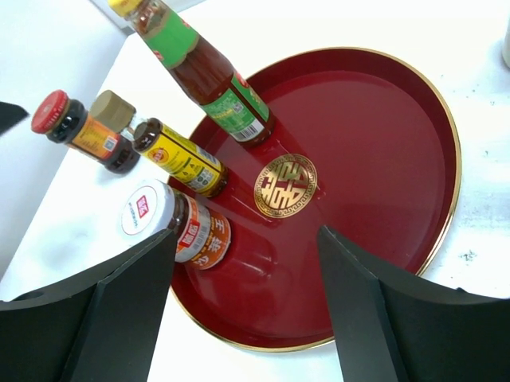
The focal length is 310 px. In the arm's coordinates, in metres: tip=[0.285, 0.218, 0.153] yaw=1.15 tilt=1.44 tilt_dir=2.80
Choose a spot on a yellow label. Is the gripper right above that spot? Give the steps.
Yellow label: at (174, 153)
Going straight down, the gripper lands at: (341, 291)
Gap right in the picture ~ -0.115 m
Gap up in the picture ~ 0.129 m
Picture right, in the arm's axes = (cos(yaw), sin(yaw)) = (cos(1.15), sin(1.15)) = (0.408, 0.913)
Picture up, in the arm's axes = (-sin(yaw), cos(yaw)) = (-0.913, 0.408)
Move = gap right * picture right + gap up * picture up = -0.115 * (0.408, 0.913) + 0.129 * (-0.913, 0.408) = (-0.165, -0.052) m
Goal = tip + move = (0.285, 0.218) + (-0.165, -0.052) = (0.120, 0.166) m
Length of the move = sqrt((-0.165)**2 + (-0.052)**2) = 0.173 m
Lined up (within 0.02 m)? 0.173 >= 0.02, so no
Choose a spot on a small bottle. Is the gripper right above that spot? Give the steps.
Small bottle: at (62, 118)
Going straight down, the gripper lands at: (341, 291)
Gap right in the picture ~ -0.289 m
Gap up in the picture ~ 0.232 m
Picture right, in the arm's axes = (cos(yaw), sin(yaw)) = (cos(1.15), sin(1.15)) = (0.408, 0.913)
Picture up, in the arm's axes = (-sin(yaw), cos(yaw)) = (-0.913, 0.408)
Move = gap right * picture right + gap up * picture up = -0.289 * (0.408, 0.913) + 0.232 * (-0.913, 0.408) = (-0.330, -0.169) m
Goal = tip + move = (0.285, 0.218) + (-0.330, -0.169) = (-0.045, 0.049) m
Length of the move = sqrt((-0.330)**2 + (-0.169)**2) = 0.371 m
Lined up (within 0.02 m)? 0.371 >= 0.02, so no
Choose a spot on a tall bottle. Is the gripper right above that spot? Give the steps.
Tall bottle: at (204, 73)
Going straight down, the gripper lands at: (341, 291)
Gap right in the picture ~ -0.055 m
Gap up in the picture ~ 0.170 m
Picture right, in the arm's axes = (cos(yaw), sin(yaw)) = (cos(1.15), sin(1.15)) = (0.408, 0.913)
Picture up, in the arm's axes = (-sin(yaw), cos(yaw)) = (-0.913, 0.408)
Move = gap right * picture right + gap up * picture up = -0.055 * (0.408, 0.913) + 0.170 * (-0.913, 0.408) = (-0.178, 0.019) m
Goal = tip + move = (0.285, 0.218) + (-0.178, 0.019) = (0.107, 0.237) m
Length of the move = sqrt((-0.178)**2 + 0.019**2) = 0.179 m
Lined up (within 0.02 m)? 0.179 >= 0.02, so no
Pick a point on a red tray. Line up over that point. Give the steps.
Red tray: at (372, 126)
Going straight down, the gripper lands at: (341, 291)
Gap right in the picture ~ 0.053 m
Gap up in the picture ~ 0.140 m
Picture right, in the arm's axes = (cos(yaw), sin(yaw)) = (cos(1.15), sin(1.15)) = (0.408, 0.913)
Picture up, in the arm's axes = (-sin(yaw), cos(yaw)) = (-0.913, 0.408)
Move = gap right * picture right + gap up * picture up = 0.053 * (0.408, 0.913) + 0.140 * (-0.913, 0.408) = (-0.106, 0.106) m
Goal = tip + move = (0.285, 0.218) + (-0.106, 0.106) = (0.179, 0.324) m
Length of the move = sqrt((-0.106)**2 + 0.106**2) = 0.150 m
Lined up already (within 0.02 m)? 0.150 >= 0.02, so no
